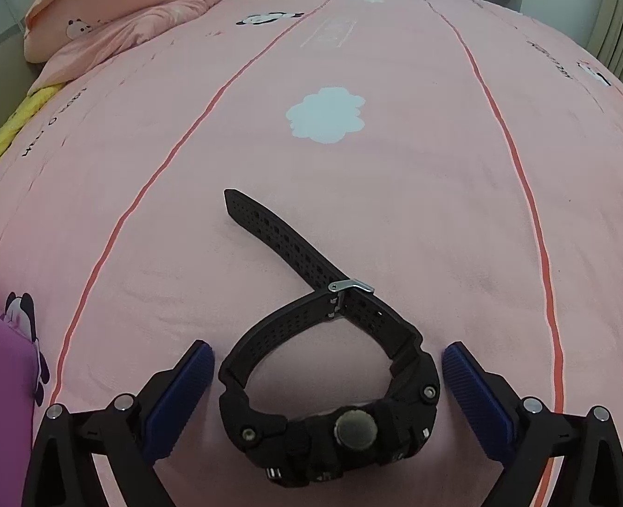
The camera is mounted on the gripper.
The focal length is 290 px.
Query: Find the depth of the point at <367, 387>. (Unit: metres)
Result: 0.099 m.
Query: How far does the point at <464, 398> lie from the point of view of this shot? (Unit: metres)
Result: 0.081 m.
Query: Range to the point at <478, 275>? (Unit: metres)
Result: 0.118 m.
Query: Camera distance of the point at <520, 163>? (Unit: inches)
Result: 6.1 in.
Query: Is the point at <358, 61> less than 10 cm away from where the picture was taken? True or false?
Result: False.
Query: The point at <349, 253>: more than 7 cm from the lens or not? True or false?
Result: True.
